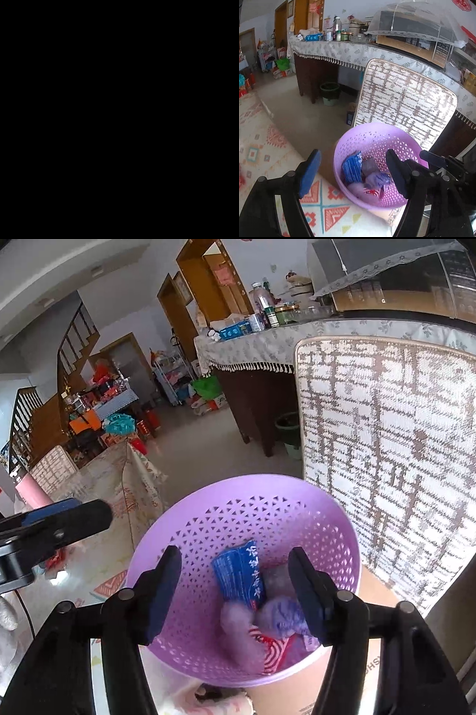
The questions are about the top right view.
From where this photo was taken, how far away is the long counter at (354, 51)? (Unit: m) 0.736 metres
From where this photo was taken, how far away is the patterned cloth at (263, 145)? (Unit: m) 0.209 metres
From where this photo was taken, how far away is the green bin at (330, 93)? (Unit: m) 1.342 metres
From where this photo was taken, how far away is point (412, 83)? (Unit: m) 0.376 metres
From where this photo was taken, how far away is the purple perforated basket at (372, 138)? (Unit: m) 0.321 metres
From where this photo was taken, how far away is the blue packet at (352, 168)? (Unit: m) 0.313 metres
